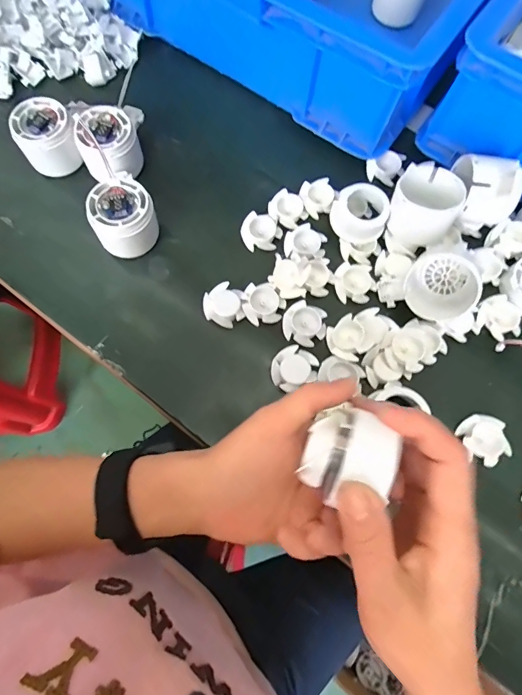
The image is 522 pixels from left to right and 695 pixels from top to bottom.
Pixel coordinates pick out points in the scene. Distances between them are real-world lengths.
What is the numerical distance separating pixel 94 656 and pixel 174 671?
49 mm

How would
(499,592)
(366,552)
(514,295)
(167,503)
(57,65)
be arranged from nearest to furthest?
1. (366,552)
2. (167,503)
3. (499,592)
4. (514,295)
5. (57,65)

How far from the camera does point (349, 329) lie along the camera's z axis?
36.6 centimetres

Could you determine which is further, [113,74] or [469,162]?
[113,74]

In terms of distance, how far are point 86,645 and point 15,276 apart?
347 millimetres

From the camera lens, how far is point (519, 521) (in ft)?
1.120

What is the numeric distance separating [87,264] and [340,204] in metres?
0.282

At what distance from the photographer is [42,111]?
36.1 cm

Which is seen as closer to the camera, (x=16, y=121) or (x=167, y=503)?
(x=167, y=503)

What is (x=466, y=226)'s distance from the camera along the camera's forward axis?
16.02 inches

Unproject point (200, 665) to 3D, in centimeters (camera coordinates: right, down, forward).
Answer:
(-3.5, 18.1, 23.4)

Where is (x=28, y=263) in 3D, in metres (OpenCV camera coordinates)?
(-0.248, -0.091, 0.402)

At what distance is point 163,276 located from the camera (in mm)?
383

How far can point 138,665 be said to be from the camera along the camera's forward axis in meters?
0.206

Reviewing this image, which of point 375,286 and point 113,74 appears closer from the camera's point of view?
point 375,286

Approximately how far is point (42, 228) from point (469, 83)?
438 millimetres

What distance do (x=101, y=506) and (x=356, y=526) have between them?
6.07 inches

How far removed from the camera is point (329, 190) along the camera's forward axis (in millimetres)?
411

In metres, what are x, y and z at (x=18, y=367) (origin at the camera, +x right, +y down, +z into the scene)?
(-0.682, 0.053, 1.075)

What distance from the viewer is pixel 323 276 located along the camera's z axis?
1.257ft

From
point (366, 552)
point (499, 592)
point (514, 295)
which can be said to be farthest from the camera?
point (514, 295)

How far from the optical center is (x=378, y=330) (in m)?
0.366

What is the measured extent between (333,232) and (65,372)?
883 mm
